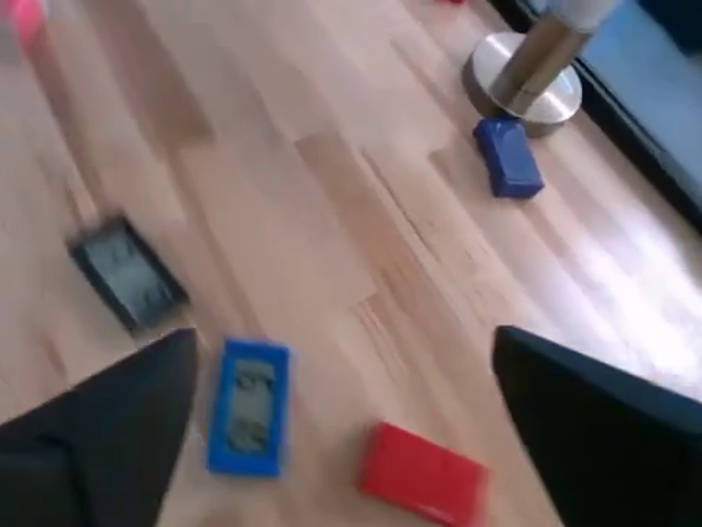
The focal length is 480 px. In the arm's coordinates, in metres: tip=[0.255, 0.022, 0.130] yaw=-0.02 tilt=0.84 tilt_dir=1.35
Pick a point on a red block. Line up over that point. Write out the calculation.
Red block: at (421, 472)
Where the gripper would land: (270, 422)
Error right in the image ≈ 0.075 m
Error up in the image ≈ -0.020 m
Image right, in the arm's axes = (cos(yaw), sin(yaw)) = (cos(-0.02), sin(-0.02)) = (1.000, -0.020)
Image up, in the arm's axes = (-sin(yaw), cos(yaw)) = (0.020, 1.000)
Move = error right * image right + error up * image up = 0.075 * (1.000, -0.020) + (-0.020) * (0.020, 1.000) = (0.075, -0.022) m
New position = tip + move = (0.255, 0.022) + (0.075, -0.022) = (0.330, 0.000) m
Distance to move = sqrt(0.075^2 + (-0.022)^2) = 0.078 m
Lined up before moving (within 0.02 m)? 0.078 >= 0.02, so no
